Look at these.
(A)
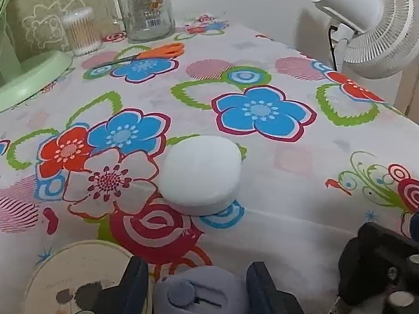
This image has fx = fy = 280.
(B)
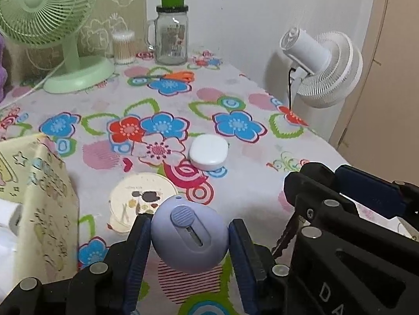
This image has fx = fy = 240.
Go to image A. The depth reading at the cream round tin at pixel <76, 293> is 4.8 inches.
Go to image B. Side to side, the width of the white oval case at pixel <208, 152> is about 1.8 inches.
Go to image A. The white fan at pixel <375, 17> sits 16.8 inches from the camera.
